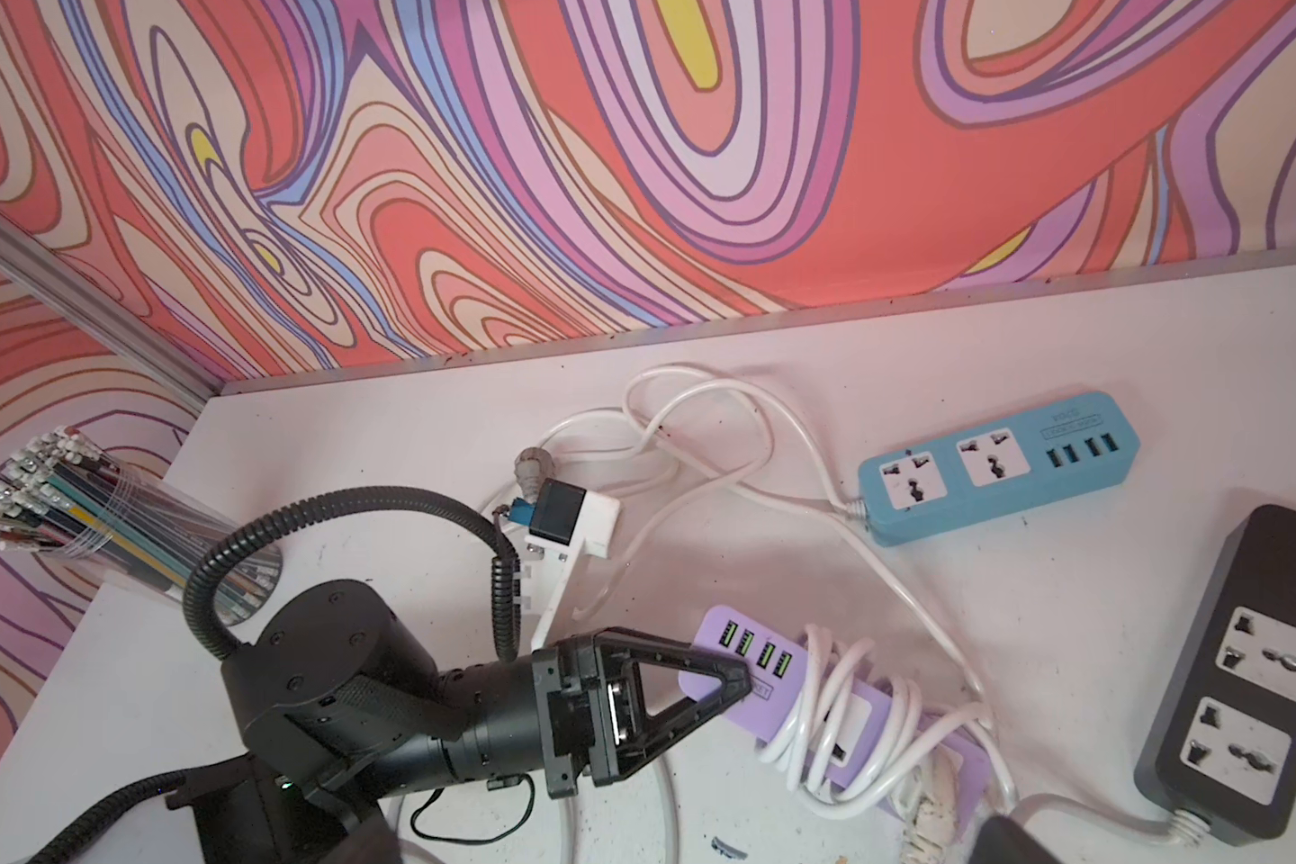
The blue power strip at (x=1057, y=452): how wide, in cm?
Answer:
5.8cm wide.
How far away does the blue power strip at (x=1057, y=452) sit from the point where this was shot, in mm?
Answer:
The blue power strip at (x=1057, y=452) sits about 380mm away.
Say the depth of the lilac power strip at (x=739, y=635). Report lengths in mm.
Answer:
334mm from the camera.
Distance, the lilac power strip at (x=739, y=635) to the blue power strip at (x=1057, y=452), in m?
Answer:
0.232m or so.
